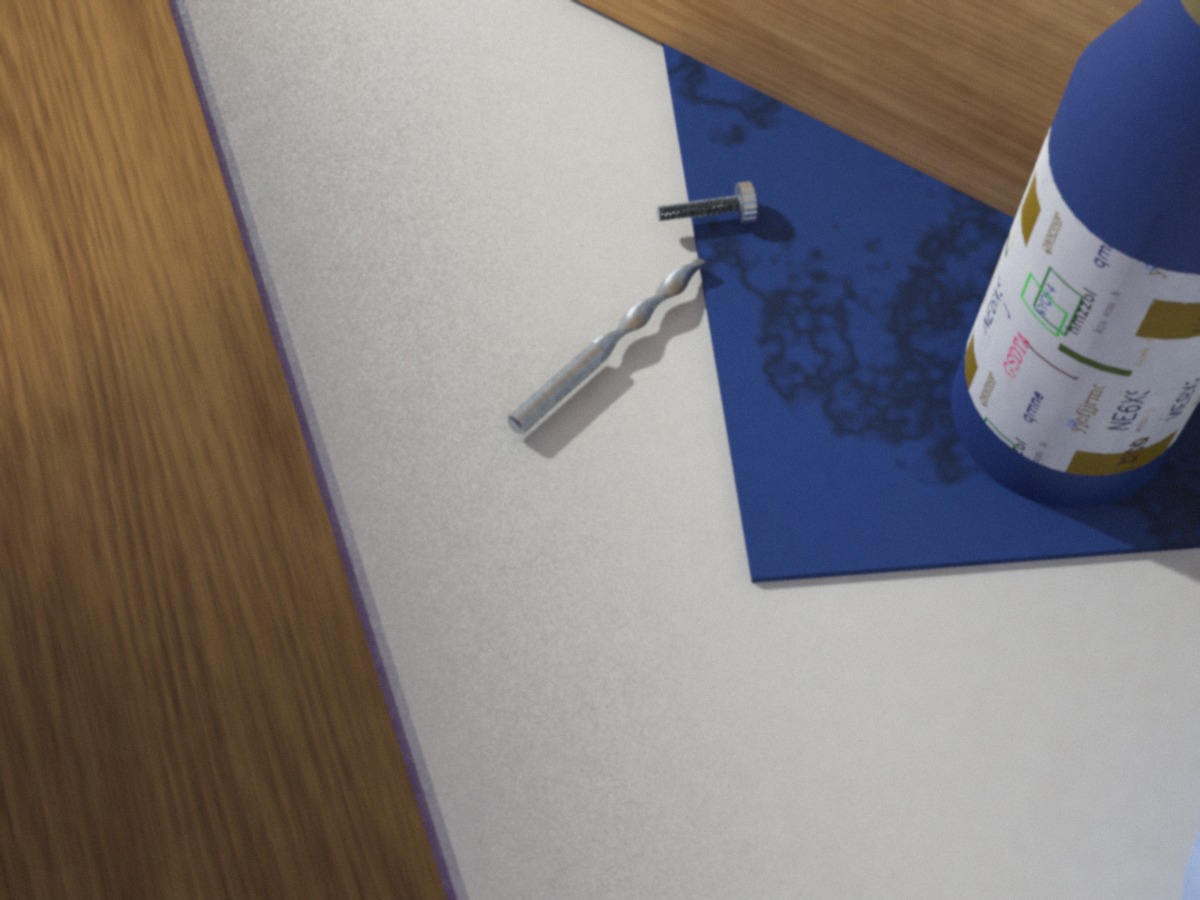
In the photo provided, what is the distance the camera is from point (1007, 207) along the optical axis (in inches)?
18.98

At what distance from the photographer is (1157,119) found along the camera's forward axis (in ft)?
1.142

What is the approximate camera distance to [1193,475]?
450mm

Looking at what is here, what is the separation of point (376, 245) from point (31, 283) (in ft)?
3.021

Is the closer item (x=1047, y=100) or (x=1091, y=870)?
(x=1091, y=870)

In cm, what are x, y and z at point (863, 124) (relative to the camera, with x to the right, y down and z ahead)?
(6.3, -7.8, 48.7)

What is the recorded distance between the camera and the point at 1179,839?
41.0 centimetres

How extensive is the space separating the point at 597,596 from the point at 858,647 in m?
0.056

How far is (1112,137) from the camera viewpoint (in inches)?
14.01

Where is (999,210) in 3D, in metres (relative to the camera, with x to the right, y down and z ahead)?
(0.095, -0.057, 0.484)

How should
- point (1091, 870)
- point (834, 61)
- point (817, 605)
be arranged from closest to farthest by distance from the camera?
point (1091, 870)
point (817, 605)
point (834, 61)

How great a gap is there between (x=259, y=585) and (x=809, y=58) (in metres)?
0.814

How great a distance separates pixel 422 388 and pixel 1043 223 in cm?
14.4

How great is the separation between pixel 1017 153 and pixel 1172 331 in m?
0.095

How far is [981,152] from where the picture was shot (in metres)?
0.473

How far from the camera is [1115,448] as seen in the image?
0.422 metres

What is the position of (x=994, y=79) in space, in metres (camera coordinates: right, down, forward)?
(0.088, -0.082, 0.452)

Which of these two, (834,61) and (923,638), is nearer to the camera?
(923,638)

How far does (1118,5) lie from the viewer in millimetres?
417

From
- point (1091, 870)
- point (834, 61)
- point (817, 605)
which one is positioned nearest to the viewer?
point (1091, 870)

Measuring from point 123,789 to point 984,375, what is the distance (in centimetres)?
84.2

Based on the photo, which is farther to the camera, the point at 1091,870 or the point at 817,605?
the point at 817,605

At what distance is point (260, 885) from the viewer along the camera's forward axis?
1140mm
